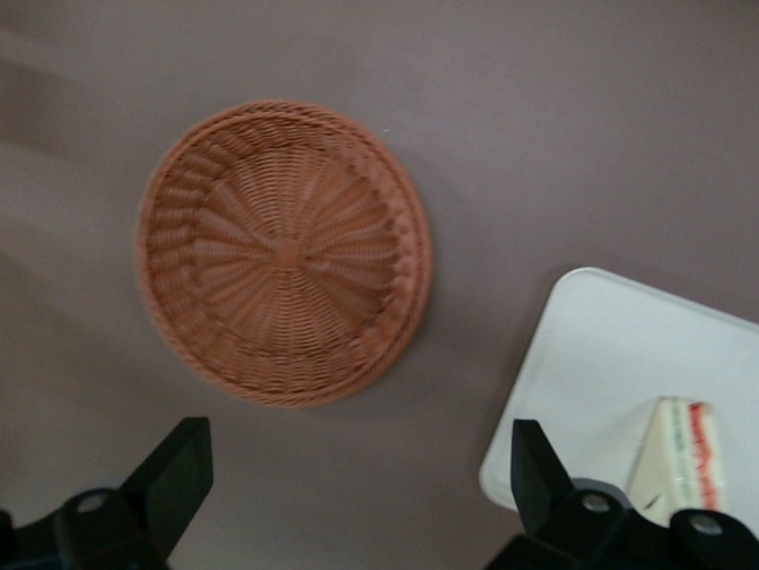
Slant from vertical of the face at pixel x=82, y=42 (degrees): 90 deg
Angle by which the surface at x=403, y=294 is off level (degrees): 56 deg
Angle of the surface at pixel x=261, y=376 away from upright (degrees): 33 deg
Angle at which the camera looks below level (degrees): 77 deg
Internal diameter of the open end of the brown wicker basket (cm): 27.4 cm
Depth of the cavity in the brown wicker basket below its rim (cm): 4.6 cm
